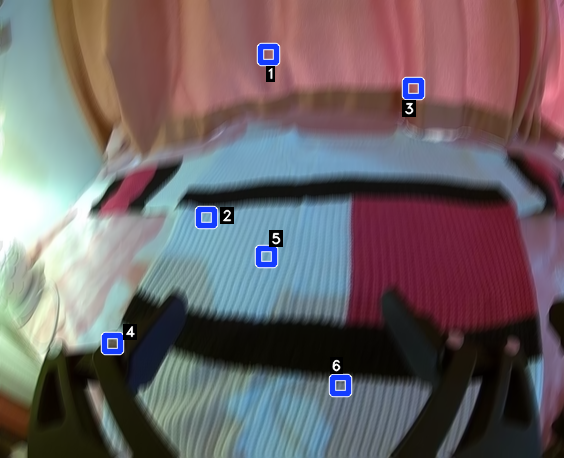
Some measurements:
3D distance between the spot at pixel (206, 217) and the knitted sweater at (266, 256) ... 0.114 m
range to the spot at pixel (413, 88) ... 0.340 m
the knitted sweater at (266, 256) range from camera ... 0.242 m
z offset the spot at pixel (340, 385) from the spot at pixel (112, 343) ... 0.082 m
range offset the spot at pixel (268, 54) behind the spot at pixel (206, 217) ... 0.065 m
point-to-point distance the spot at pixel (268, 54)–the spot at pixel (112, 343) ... 0.487 m
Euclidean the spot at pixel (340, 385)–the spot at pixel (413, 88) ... 0.468 m
